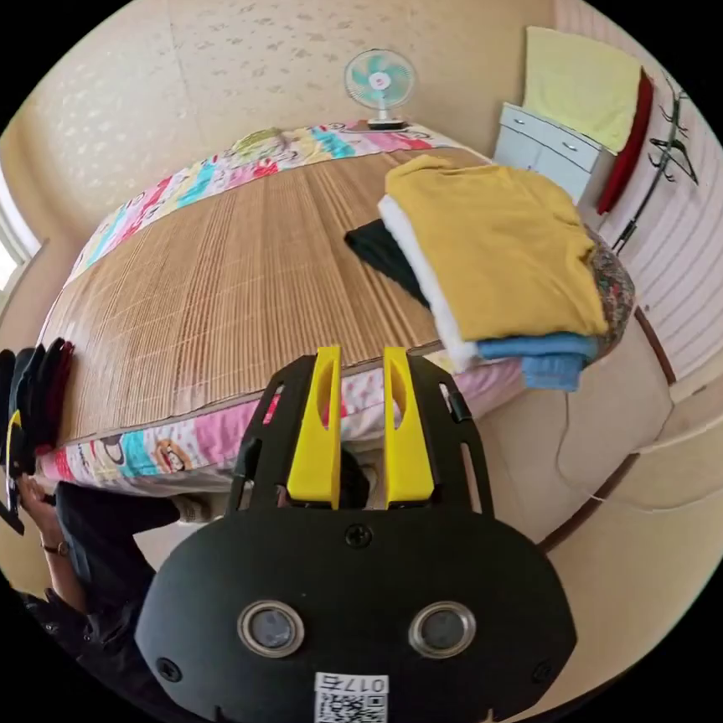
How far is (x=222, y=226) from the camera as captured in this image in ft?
1.886

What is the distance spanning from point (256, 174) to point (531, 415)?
172.5 centimetres

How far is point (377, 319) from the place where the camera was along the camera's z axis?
15.03 inches

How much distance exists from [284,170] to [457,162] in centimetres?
72.0

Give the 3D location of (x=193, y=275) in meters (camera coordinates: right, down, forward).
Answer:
(-0.422, -0.214, 0.479)

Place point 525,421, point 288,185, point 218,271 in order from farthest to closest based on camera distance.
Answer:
point 525,421, point 288,185, point 218,271

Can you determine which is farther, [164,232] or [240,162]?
[240,162]

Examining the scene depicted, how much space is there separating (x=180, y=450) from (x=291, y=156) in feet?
4.065

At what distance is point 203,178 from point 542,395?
2168 millimetres

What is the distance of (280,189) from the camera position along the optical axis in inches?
25.62

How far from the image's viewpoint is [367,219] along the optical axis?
0.520 meters

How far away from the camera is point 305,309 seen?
401 millimetres

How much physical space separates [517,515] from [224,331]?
131.5 cm

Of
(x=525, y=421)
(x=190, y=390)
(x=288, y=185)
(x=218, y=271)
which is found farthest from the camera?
(x=525, y=421)

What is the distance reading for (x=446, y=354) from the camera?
1.134ft

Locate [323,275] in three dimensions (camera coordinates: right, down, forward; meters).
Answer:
(-0.073, -0.167, 0.437)

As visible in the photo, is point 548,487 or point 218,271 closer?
point 218,271

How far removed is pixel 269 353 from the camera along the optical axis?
1.194ft

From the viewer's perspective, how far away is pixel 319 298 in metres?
0.410

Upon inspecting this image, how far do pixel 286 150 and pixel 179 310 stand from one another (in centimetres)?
109.0

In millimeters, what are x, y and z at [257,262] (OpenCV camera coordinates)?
(-233, -221, 472)

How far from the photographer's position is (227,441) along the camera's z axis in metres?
0.307

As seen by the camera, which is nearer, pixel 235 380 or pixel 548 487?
pixel 235 380
